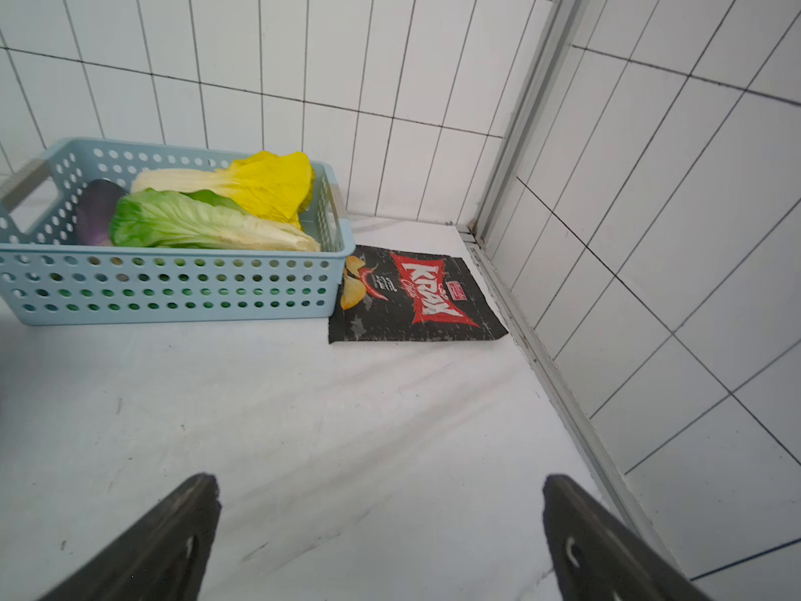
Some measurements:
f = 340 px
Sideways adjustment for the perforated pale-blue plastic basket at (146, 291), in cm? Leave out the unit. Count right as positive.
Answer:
-20.4
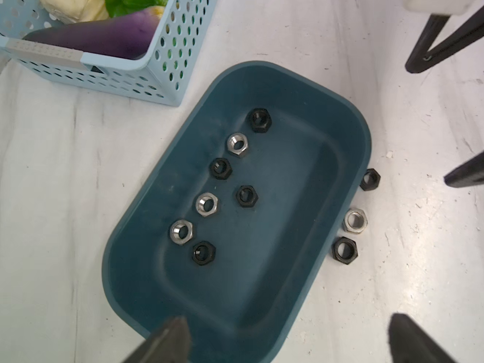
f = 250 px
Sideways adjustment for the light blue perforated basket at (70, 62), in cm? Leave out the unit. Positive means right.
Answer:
-19.2
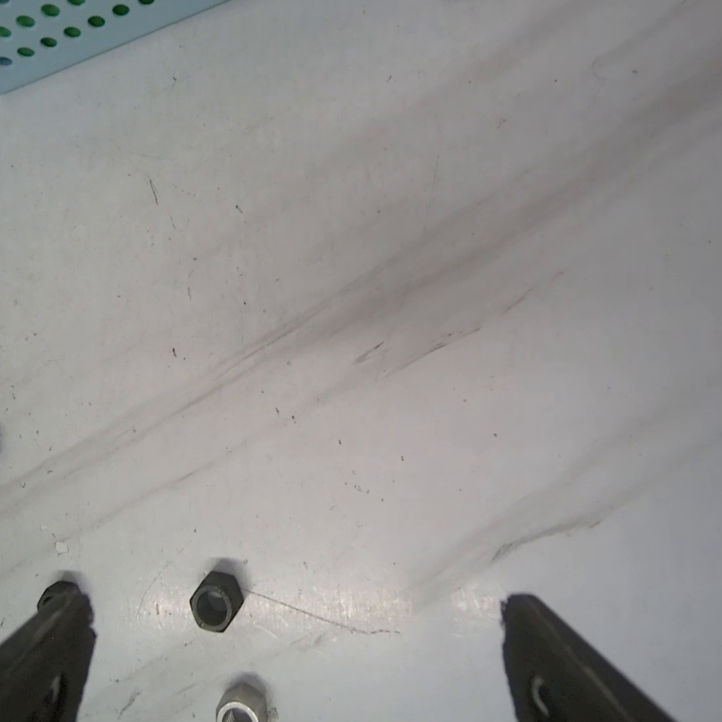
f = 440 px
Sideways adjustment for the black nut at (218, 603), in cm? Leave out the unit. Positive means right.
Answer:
-4.4
